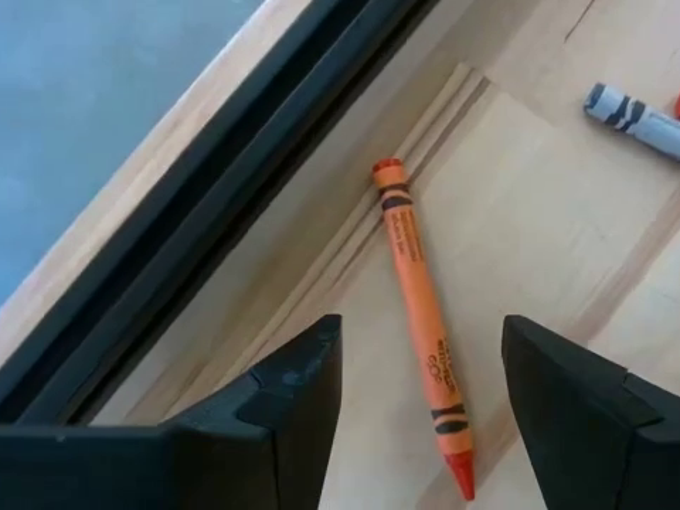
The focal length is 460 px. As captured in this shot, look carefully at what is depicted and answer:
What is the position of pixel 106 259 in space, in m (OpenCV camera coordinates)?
(-0.057, 0.001, 0.119)

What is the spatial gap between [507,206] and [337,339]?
6.3 centimetres

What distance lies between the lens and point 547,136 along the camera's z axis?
12.2 centimetres

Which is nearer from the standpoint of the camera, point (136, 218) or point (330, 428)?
point (330, 428)

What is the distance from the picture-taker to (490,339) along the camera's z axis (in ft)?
0.388

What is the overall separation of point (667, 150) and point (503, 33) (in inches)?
2.21

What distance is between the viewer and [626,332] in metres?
0.112

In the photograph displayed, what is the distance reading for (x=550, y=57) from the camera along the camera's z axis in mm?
125

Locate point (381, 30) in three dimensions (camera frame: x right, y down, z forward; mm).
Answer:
(12, -62, 126)

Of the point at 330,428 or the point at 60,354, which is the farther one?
the point at 60,354

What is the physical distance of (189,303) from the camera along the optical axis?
0.134 meters

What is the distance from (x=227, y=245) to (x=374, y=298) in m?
0.044

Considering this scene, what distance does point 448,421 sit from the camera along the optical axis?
113 mm

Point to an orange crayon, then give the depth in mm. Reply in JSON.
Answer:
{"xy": [421, 325], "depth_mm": 118}

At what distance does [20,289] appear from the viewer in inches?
5.14

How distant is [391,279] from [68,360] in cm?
8.2

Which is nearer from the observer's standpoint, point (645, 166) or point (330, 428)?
point (330, 428)

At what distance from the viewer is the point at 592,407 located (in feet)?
0.211
